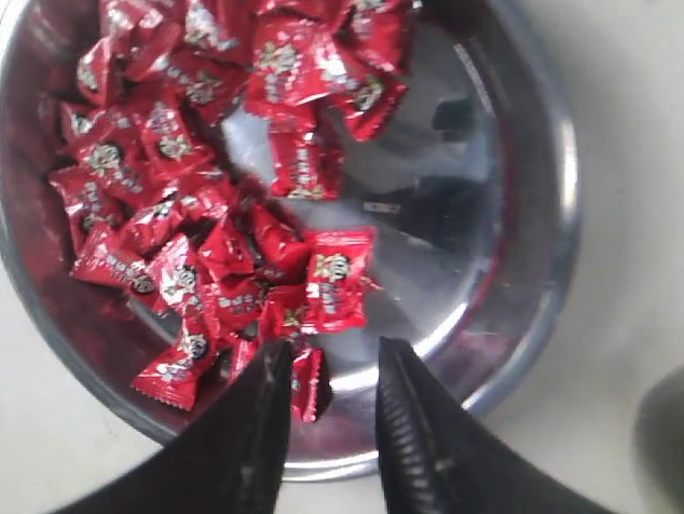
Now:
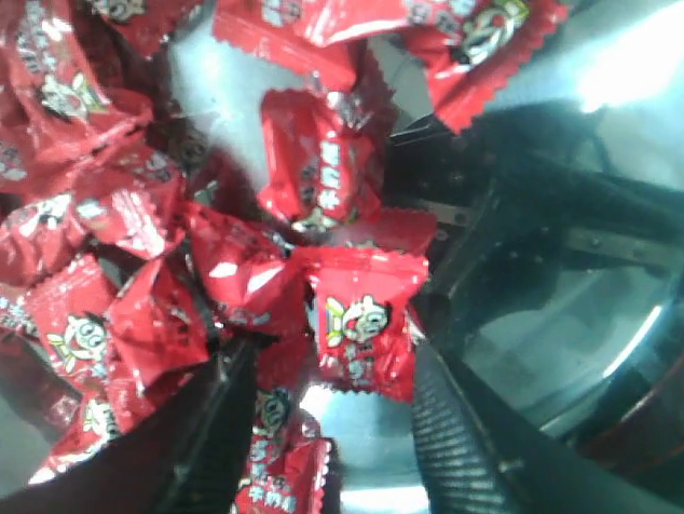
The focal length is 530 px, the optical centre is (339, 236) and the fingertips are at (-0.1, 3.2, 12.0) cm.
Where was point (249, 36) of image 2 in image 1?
[262, 109]
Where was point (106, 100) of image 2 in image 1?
[193, 147]
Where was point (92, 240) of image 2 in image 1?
[186, 220]
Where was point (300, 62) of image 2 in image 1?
[287, 118]
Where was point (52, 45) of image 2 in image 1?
[167, 121]
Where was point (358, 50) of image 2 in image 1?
[314, 110]
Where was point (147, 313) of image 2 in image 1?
[219, 245]
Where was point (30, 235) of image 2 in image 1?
[148, 223]
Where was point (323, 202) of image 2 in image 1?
[301, 180]
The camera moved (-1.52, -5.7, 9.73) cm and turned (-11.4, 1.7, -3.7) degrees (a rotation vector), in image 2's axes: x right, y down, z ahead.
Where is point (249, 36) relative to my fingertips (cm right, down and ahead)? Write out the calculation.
In image 1: (262, 109)
Lens distortion: small
With the camera's turn undone = (262, 109) rotated by (11.4, -1.7, 3.7) degrees = (252, -16)
Disparity in y = -16 - 36 = -52 px
Pixels from centre = -16 - 236 = -252 px
Depth = (focal length * move down - pixels from centre * move ahead) / disparity = (530 * (-5.7) - (-252) * 9.73) / (-52) = (-3021 - (-2451.96)) / (-52) = -569.04 / (-52) = 10.9 cm
Right of the camera = (x - centre x) * depth / focal length = (249 - 339) * 10.9 / 530 = -1.9 cm
Down from the camera = (y - centre y) * depth / focal length = (36 - 236) * 10.9 / 530 = -4.1 cm
Offset = (right, down, depth) - fingertips = (-1.9, -4.1, 10.9) - (-0.1, 3.2, 12.0) = (-1.8, -7.3, -1.1) cm
Is that point where the fingertips would close? no
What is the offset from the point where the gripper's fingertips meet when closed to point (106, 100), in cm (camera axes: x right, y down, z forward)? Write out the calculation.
In image 1: (193, 147)
Lens distortion: small
With the camera's turn undone = (193, 147) rotated by (11.4, -1.7, 3.7) degrees = (177, 21)
Disparity in y = 21 - 100 = -79 px
Pixels from centre = 21 - 236 = -215 px
Depth = (focal length * move down - pixels from centre * move ahead) / disparity = (530 * (-5.7) - (-215) * 9.73) / (-79) = (-3021 - (-2091.95)) / (-79) = -929.05 / (-79) = 11.8 cm
Right of the camera = (x - centre x) * depth / focal length = (106 - 339) * 11.8 / 530 = -5.2 cm
Down from the camera = (y - centre y) * depth / focal length = (100 - 236) * 11.8 / 530 = -3.0 cm
Offset = (right, down, depth) - fingertips = (-5.2, -3.0, 11.8) - (-0.1, 3.2, 12.0) = (-5.1, -6.2, -0.2) cm
Is that point where the fingertips would close? no
